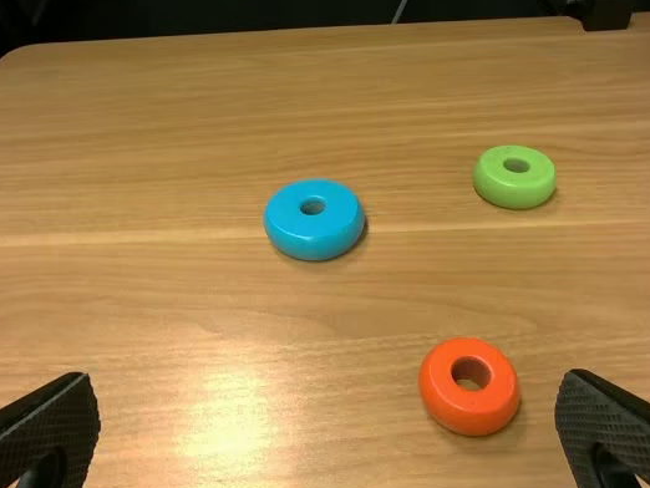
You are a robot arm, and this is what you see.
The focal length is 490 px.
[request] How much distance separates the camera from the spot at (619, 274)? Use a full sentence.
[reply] The camera sees the spot at (619, 274) at a depth of 27.3 centimeters.
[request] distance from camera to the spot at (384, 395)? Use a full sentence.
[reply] In this image, the depth of the spot at (384, 395) is roughly 22.8 centimeters.
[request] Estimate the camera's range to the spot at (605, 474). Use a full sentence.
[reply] The spot at (605, 474) sits 7.0 centimeters from the camera.
